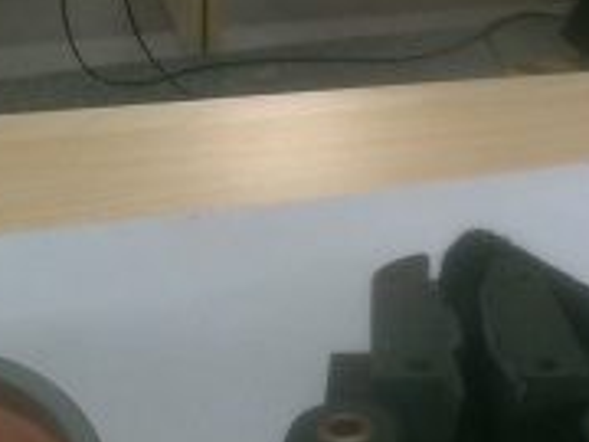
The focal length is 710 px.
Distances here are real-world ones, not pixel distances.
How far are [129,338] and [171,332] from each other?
1.4 centimetres

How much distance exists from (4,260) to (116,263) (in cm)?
3.8

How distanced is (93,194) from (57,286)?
73 millimetres

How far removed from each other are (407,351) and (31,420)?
3.53 inches

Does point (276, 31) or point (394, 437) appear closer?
point (394, 437)

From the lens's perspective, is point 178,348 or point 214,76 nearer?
point 178,348

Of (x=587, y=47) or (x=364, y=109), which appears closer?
(x=364, y=109)

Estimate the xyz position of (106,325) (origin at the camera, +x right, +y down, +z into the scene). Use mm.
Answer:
(-65, 37, 256)

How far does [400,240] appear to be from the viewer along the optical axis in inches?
11.79

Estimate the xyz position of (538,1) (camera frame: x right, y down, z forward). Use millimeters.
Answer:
(666, -598, 1912)

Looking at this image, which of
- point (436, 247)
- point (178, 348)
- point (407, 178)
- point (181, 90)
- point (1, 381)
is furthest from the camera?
point (181, 90)

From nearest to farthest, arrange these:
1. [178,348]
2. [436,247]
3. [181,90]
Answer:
[178,348] < [436,247] < [181,90]

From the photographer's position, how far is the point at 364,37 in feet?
5.474

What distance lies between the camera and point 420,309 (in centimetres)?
9.4

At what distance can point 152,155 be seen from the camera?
0.351 metres

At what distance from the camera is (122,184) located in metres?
0.335

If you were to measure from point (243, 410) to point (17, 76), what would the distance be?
4.321ft

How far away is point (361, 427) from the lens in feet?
0.234

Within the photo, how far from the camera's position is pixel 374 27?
1704 mm

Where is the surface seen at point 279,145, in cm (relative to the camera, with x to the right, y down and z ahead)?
(-0.6, -3.7, 36.7)

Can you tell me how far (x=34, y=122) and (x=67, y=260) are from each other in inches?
4.38

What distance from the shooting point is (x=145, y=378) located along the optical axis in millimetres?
243

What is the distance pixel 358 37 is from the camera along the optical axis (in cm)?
166.4
